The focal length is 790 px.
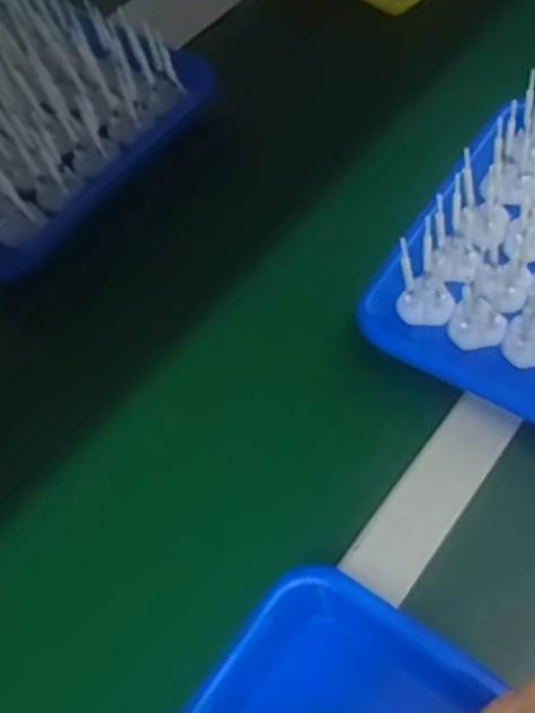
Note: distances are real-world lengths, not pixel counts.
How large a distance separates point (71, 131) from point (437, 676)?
0.454 m

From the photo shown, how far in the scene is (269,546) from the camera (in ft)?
2.772

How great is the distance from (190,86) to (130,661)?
0.541 metres

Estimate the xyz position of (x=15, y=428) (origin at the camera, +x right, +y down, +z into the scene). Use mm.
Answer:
(-231, 65, 808)

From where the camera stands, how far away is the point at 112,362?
821 mm

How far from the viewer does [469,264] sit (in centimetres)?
51.7

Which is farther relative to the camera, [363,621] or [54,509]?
[54,509]

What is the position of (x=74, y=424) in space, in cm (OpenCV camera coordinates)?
(-18.1, 6.3, 82.1)

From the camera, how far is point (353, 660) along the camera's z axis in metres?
0.430

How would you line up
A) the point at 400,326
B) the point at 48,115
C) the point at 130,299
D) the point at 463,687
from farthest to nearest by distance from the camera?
1. the point at 130,299
2. the point at 48,115
3. the point at 400,326
4. the point at 463,687

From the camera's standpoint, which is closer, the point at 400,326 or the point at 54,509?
the point at 400,326

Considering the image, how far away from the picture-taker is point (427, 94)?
96.6 centimetres

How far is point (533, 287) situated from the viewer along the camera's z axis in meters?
0.495

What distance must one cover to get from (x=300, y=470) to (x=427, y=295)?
376mm

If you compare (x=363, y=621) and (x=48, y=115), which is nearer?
(x=363, y=621)

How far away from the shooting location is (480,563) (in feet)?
1.432

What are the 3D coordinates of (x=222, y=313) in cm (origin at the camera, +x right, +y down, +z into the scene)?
(-4.2, -4.5, 82.3)

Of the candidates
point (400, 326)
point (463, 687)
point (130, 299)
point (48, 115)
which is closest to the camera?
point (463, 687)

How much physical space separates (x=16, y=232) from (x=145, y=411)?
276 mm

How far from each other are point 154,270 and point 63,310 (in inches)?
3.60

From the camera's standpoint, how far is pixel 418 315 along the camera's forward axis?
512mm

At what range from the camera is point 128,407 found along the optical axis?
32.72 inches

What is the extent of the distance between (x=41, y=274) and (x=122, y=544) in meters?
0.275
